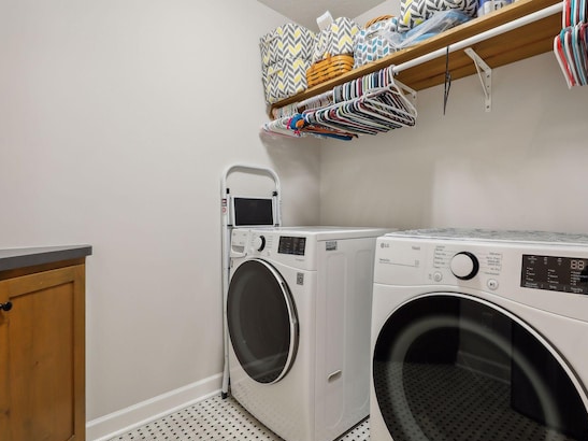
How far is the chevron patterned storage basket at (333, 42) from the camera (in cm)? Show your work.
Endpoints: (315, 39), (355, 39)
Actual span ≈ 20.6 cm
Span in the image = 355 - 315 = 40 px
Focal length ≈ 320 px
Depth = focal length * actual span / span in the image = 320 * 20.6 / 40 = 164.8 cm
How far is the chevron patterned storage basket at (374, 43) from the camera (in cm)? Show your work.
Endpoints: (394, 18), (354, 67)
Actual span ≈ 30.6 cm
Span in the image = sqrt((394 - 354)^2 + (67 - 18)^2) = 63 px
Depth = focal length * actual span / span in the image = 320 * 30.6 / 63 = 155.4 cm
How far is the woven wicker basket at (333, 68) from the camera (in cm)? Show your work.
Endpoints: (306, 77), (353, 57)
Actual span ≈ 27.2 cm
Span in the image = sqrt((353 - 306)^2 + (77 - 57)^2) = 51 px
Depth = focal length * actual span / span in the image = 320 * 27.2 / 51 = 170.7 cm
